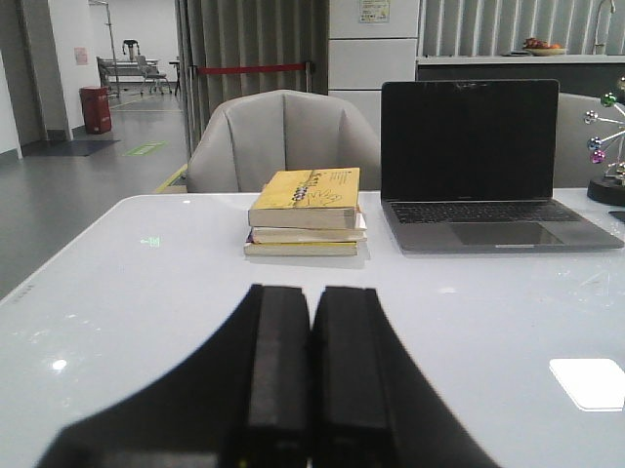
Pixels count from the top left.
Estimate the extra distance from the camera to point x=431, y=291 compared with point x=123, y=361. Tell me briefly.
Along the optical axis, point x=431, y=291 is offset behind point x=123, y=361 by 4.4 in.

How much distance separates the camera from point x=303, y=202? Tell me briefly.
Point x=303, y=202 is at a depth of 26.0 in.

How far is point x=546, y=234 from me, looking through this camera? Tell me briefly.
From the lens, point x=546, y=234 is about 27.0 in away.

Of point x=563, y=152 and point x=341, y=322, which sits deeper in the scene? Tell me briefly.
When point x=563, y=152 and point x=341, y=322 are compared by camera distance, the farther is point x=563, y=152.

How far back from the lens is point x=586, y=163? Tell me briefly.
Relative to the camera, point x=586, y=163 sits at a depth of 40.9 in.

